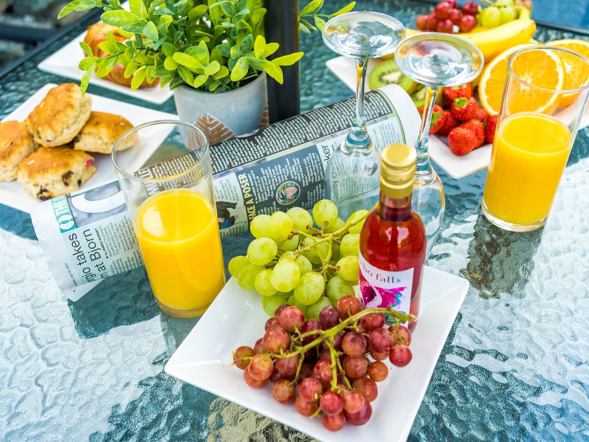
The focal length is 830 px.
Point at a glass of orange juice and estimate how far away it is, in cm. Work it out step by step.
Position in the image: (174, 216)
Opposite edges: (158, 122), (192, 315)
Size in pixels = sqrt((192 - 158)^2 + (315 - 122)^2) = 196 px
True size ≈ 15.9 cm
Distance from the camera = focal length * true size / size in pixels = 830 * 15.9 / 196 = 67.3 cm
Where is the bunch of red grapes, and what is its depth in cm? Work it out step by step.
Position in the image: (327, 359)
Opposite edges: (238, 366), (410, 351)
Size in pixels = sqrt((410 - 238)^2 + (366 - 351)^2) = 173 px
True size ≈ 12.4 cm
Distance from the camera = focal length * true size / size in pixels = 830 * 12.4 / 173 = 59.5 cm
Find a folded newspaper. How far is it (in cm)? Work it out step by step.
Position in the image: (236, 182)
Opposite edges: (45, 253), (413, 108)
Size in pixels = sqrt((413 - 45)^2 + (253 - 108)^2) = 396 px
True size ≈ 36.5 cm
Distance from the camera = focal length * true size / size in pixels = 830 * 36.5 / 396 = 76.5 cm
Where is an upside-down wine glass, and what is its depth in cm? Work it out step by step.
Position in the image: (435, 75)
Opposite edges: (426, 259), (440, 32)
Size in pixels = sqrt((440 - 426)^2 + (259 - 32)^2) = 227 px
True size ≈ 16.8 cm
Distance from the camera = focal length * true size / size in pixels = 830 * 16.8 / 227 = 61.4 cm
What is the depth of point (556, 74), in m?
0.775
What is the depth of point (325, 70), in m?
0.988
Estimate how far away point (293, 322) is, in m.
0.605
